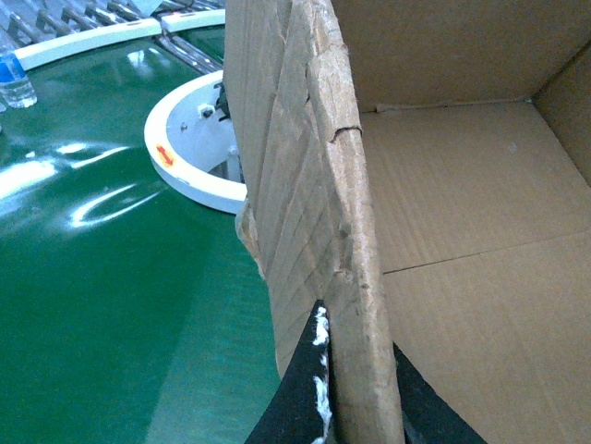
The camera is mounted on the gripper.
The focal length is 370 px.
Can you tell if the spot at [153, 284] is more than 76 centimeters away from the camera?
Nope
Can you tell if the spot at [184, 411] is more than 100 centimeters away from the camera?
Nope
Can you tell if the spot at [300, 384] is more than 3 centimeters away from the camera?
Yep
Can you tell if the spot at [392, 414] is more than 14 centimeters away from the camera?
Nope
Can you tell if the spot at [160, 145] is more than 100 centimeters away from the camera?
Nope
